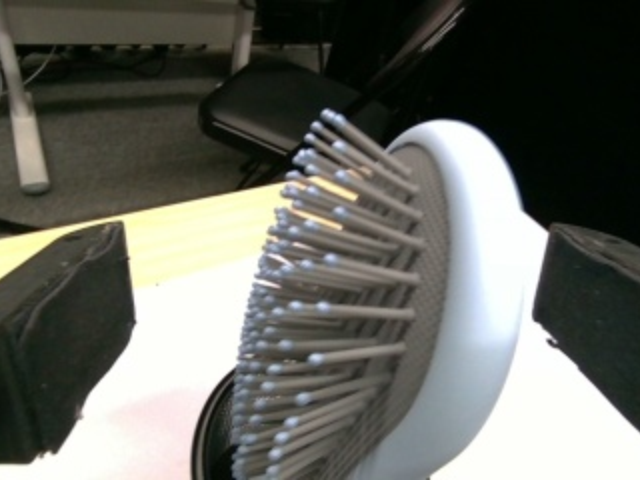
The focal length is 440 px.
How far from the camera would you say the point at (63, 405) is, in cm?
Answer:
Maybe 6.8 cm.
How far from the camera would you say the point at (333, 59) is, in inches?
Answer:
The point at (333, 59) sits about 57.4 in away.
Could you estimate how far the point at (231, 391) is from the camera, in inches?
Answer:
Maybe 6.7 in.
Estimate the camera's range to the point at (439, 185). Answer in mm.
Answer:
Its depth is about 73 mm.
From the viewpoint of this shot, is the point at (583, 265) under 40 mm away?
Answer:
No
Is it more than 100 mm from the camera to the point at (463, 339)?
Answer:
No
